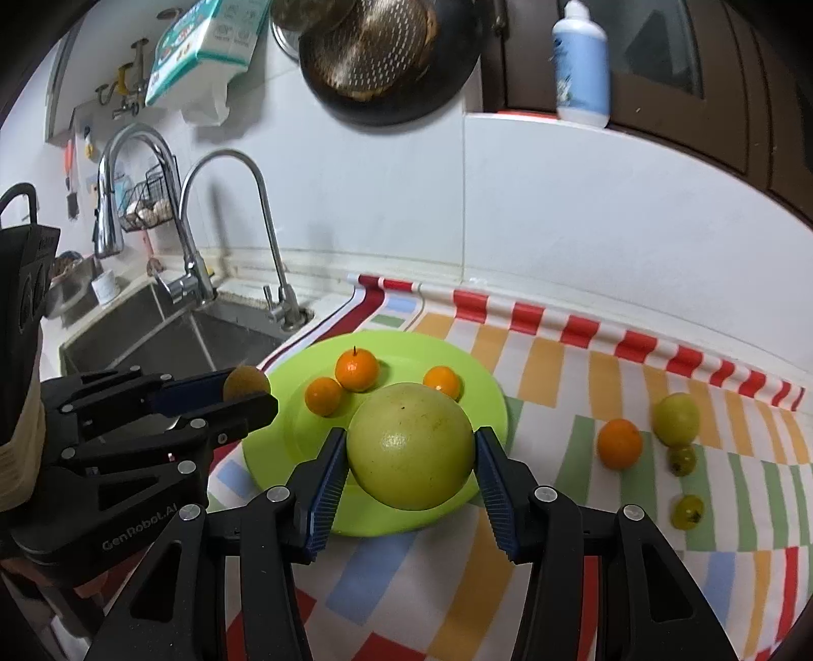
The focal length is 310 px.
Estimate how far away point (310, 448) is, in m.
0.236
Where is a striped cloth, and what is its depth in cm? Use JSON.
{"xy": [438, 593], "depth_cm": 15.0}
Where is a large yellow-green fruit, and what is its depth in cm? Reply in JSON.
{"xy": [410, 439], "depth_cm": 9.6}
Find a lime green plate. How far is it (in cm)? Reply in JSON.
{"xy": [292, 439], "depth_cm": 24.0}
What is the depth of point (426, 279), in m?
0.389
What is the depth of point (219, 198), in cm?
48.8
